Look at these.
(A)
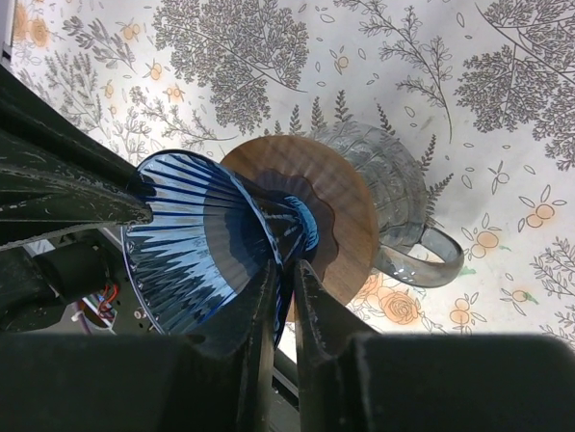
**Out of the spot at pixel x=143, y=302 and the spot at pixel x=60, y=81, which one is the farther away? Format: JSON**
{"result": "spot at pixel x=60, y=81"}

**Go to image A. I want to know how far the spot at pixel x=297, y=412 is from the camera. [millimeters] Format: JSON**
{"result_mm": 364}

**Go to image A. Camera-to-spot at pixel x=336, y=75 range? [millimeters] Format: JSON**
{"result_mm": 271}

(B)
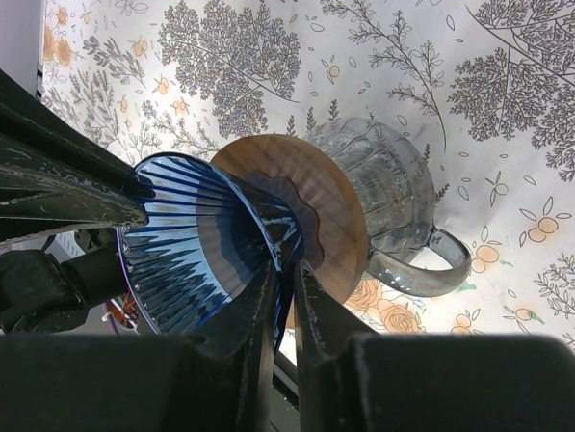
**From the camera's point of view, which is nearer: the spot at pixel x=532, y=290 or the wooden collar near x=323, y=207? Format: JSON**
{"result": "wooden collar near x=323, y=207"}

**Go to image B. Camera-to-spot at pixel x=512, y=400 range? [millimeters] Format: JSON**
{"result_mm": 30}

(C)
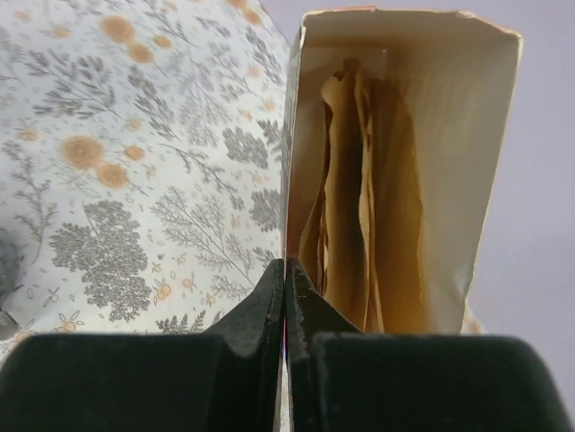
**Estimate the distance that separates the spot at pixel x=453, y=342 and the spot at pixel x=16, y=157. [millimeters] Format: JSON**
{"result_mm": 464}

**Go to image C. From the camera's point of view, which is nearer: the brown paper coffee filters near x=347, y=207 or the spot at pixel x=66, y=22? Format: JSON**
{"result": "brown paper coffee filters near x=347, y=207"}

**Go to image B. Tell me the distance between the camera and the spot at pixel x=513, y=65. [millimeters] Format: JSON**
{"result_mm": 203}

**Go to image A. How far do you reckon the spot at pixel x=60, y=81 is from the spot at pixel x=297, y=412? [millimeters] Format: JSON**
{"result_mm": 430}

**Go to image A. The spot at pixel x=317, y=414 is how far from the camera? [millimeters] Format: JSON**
{"result_mm": 60}

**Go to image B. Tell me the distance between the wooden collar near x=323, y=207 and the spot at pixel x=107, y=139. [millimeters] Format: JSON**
{"result_mm": 358}

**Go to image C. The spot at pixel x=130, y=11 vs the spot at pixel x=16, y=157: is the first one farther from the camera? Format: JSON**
{"result": true}

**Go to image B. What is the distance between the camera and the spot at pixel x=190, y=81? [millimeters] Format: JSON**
{"result_mm": 338}

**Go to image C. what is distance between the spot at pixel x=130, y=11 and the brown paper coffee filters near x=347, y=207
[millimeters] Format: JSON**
{"result_mm": 494}

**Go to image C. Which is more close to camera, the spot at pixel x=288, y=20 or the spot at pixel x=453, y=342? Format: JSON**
{"result": "spot at pixel x=453, y=342"}

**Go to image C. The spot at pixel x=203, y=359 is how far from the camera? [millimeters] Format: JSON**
{"result_mm": 32}

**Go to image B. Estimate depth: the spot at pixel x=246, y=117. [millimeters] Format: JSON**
{"result_mm": 313}

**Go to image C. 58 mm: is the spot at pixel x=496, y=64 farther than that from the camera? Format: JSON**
{"result": true}

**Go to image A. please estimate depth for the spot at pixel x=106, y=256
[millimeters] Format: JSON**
{"result_mm": 434}

